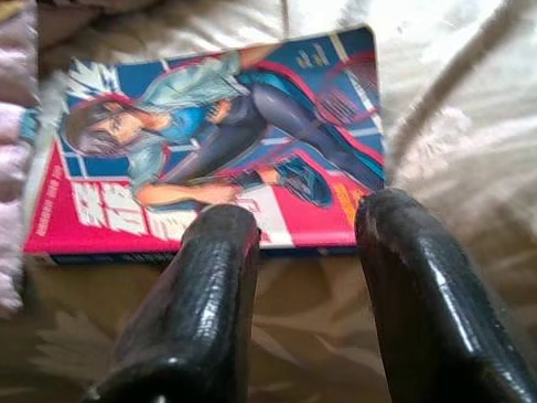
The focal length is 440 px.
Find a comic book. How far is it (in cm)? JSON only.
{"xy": [267, 129], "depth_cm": 26.5}
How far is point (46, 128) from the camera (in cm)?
29.8
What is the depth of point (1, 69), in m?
0.29
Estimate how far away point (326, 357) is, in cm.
25.6
